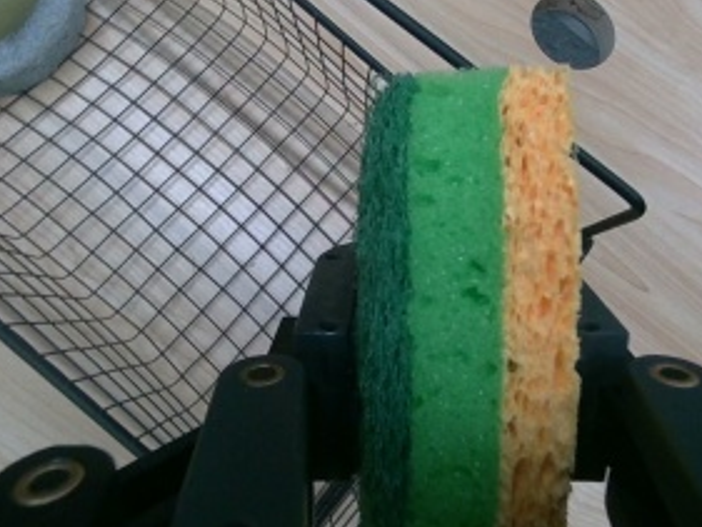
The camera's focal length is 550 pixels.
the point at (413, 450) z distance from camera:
6.4 cm
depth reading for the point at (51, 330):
23.9 cm
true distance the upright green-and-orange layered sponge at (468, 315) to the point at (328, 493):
19.0 cm
